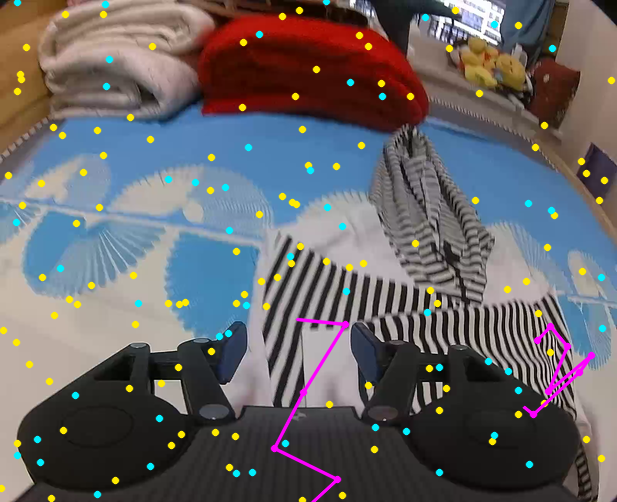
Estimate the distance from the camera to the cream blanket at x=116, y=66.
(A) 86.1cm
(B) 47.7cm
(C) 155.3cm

(B) 47.7cm

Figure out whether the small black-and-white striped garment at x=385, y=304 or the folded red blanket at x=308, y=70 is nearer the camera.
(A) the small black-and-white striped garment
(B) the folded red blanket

(A) the small black-and-white striped garment

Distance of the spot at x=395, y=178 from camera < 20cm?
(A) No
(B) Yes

(A) No

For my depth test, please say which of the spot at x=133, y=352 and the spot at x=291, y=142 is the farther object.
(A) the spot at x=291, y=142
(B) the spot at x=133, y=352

(A) the spot at x=291, y=142

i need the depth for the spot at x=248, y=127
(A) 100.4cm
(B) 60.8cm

(B) 60.8cm

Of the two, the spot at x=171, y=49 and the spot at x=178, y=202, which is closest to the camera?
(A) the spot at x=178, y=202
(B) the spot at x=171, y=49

(A) the spot at x=178, y=202

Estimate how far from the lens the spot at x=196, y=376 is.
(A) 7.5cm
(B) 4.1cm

(A) 7.5cm

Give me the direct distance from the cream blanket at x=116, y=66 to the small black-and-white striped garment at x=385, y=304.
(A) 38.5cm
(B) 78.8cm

(B) 78.8cm

